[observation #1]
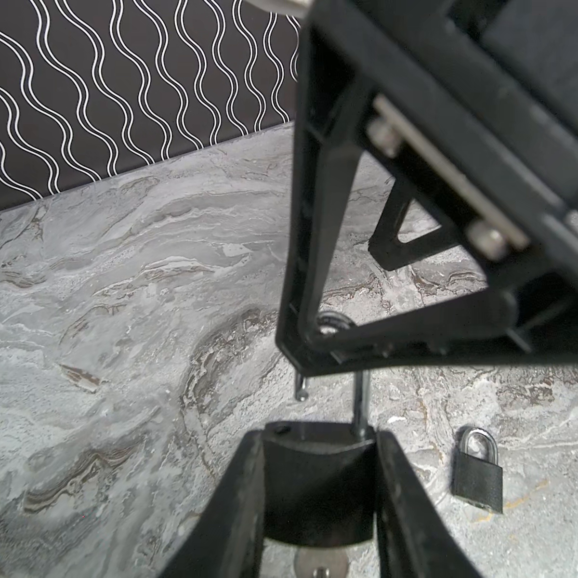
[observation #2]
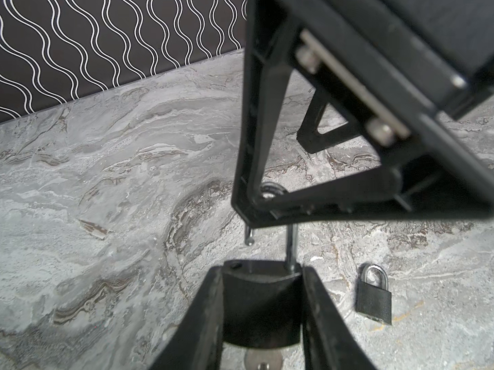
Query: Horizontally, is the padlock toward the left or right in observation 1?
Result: right
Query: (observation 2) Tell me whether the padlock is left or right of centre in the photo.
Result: right
